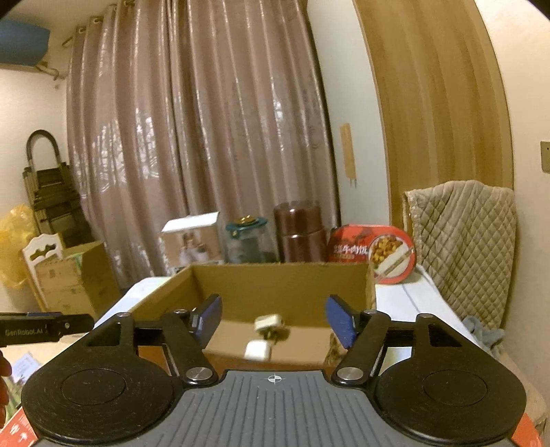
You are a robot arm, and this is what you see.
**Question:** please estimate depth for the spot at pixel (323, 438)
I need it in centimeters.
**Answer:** 3.7

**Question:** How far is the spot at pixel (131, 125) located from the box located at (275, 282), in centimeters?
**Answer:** 160.2

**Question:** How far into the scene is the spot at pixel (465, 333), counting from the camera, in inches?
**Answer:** 12.8

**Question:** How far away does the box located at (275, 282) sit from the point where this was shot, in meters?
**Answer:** 0.438

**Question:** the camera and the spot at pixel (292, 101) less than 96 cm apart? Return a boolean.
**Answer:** false

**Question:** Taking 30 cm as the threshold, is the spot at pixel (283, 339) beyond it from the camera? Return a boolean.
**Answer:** true

